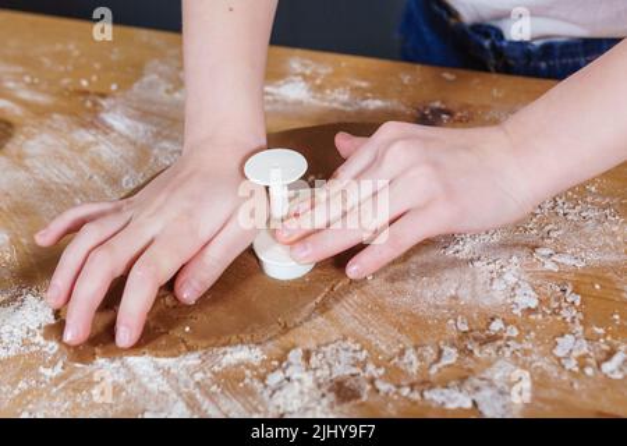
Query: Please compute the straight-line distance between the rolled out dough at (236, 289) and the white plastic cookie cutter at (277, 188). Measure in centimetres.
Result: 6.7 cm
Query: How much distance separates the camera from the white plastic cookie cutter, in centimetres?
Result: 64.2 cm
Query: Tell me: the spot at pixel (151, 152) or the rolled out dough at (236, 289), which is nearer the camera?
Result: the rolled out dough at (236, 289)
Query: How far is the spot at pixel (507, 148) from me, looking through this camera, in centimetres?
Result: 64.5 cm
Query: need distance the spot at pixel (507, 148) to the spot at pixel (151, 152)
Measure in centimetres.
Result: 27.3 cm
